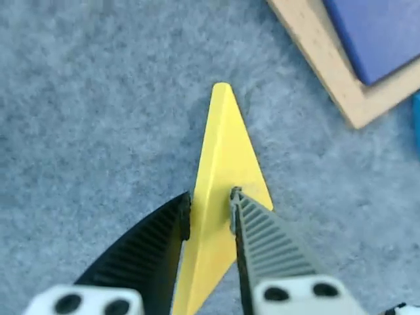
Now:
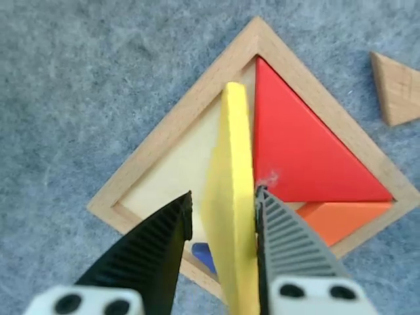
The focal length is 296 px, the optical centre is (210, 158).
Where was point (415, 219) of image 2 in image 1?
out of view
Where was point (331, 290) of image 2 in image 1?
on the gripper
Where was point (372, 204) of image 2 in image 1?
out of view
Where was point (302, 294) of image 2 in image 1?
on the gripper
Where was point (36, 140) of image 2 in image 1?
out of view
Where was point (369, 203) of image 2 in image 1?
out of view
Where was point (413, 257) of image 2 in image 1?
out of view
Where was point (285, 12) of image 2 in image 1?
out of view
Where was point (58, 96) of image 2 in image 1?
out of view
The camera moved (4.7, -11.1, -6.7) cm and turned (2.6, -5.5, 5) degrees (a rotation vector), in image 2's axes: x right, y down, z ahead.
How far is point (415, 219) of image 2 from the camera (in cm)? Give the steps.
Same point in image 1: out of view, so can't triangulate
Depth by eye ≈ 16.1 cm
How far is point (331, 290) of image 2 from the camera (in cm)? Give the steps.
Same point in image 1: it moves with the camera, so can't triangulate
Depth by eye ≈ 7.4 cm
